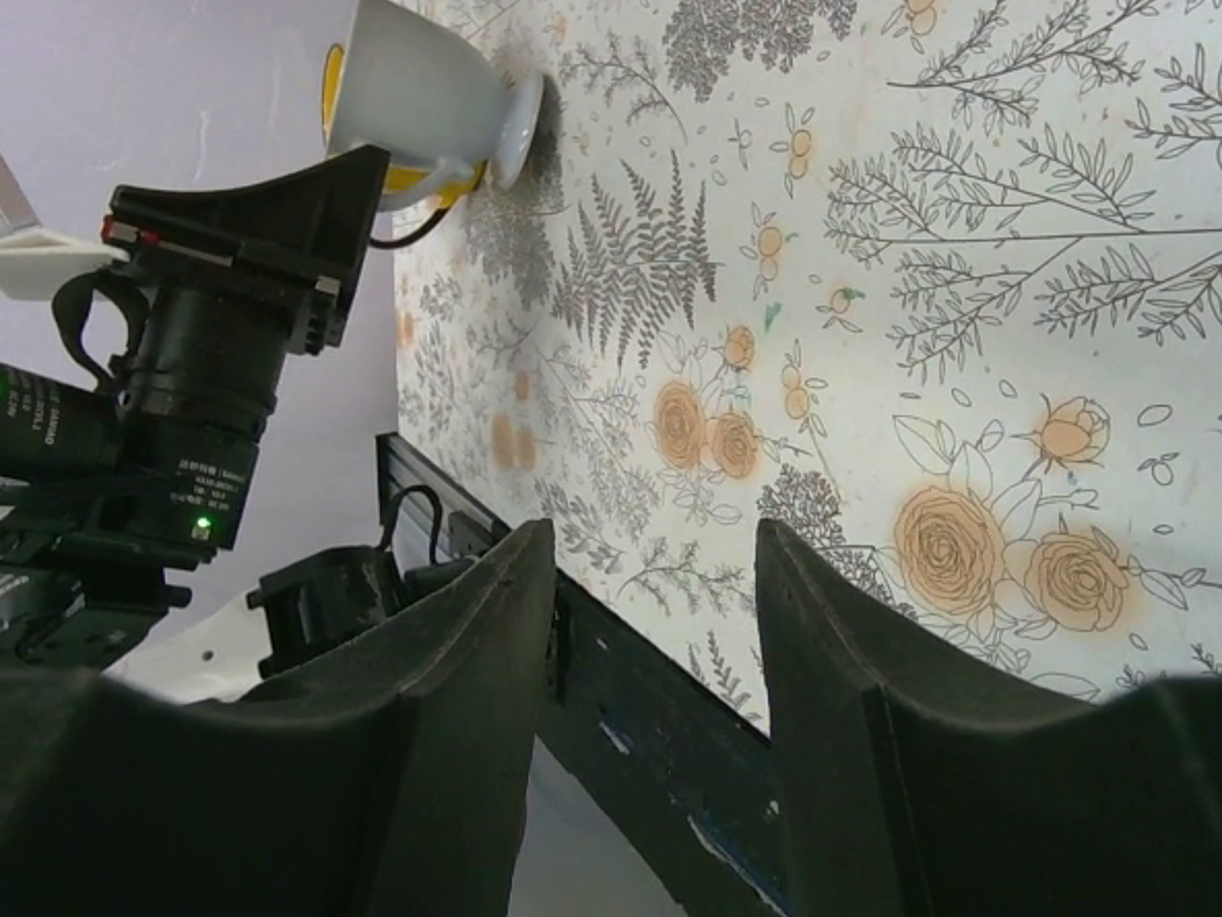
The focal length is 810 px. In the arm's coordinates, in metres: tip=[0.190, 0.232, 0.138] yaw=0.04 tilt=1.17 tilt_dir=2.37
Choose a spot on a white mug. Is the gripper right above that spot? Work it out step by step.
White mug: at (420, 96)
Spot straight below the gripper: (1055, 468)
Gap right in the picture ≈ -0.300 m
Gap up in the picture ≈ 0.149 m
Picture right, in the arm's axes = (cos(yaw), sin(yaw)) = (cos(0.04), sin(0.04)) = (0.999, 0.040)
Picture up, in the arm's axes = (-sin(yaw), cos(yaw)) = (-0.040, 0.999)
Move = gap right × picture right + gap up × picture up = -0.300 × (0.999, 0.040) + 0.149 × (-0.040, 0.999) = (-0.306, 0.137) m
New position = tip + move = (0.190, 0.232) + (-0.306, 0.137) = (-0.116, 0.369) m
Length of the move = √((-0.306)² + 0.137²) = 0.335 m
Lined up (within 0.02 m)? 0.335 ≥ 0.02, so no
